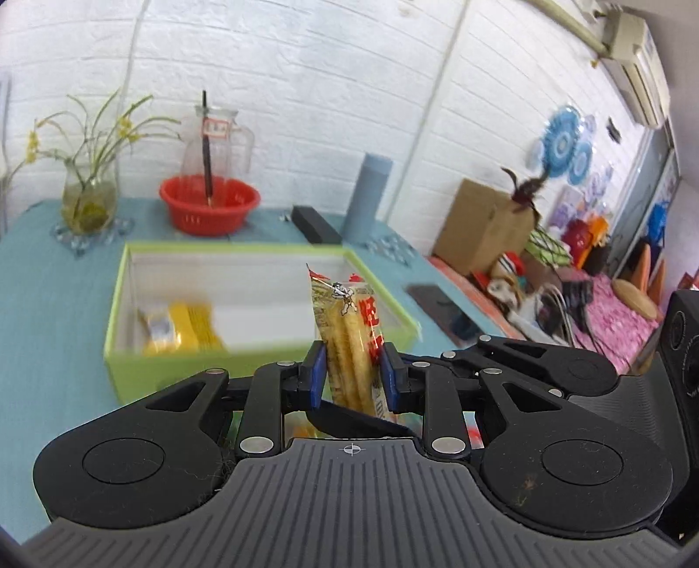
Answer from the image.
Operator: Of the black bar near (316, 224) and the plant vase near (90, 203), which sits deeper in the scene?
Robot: The black bar.
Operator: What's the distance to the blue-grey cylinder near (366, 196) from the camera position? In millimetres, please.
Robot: 632 millimetres.
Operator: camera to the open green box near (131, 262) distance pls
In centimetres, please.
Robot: 28.8 centimetres.
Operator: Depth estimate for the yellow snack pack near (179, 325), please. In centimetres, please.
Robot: 27.6 centimetres.
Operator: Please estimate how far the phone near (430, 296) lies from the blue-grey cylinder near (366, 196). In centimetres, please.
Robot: 23.2 centimetres.
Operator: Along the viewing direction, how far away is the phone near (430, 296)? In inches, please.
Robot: 22.3 inches.
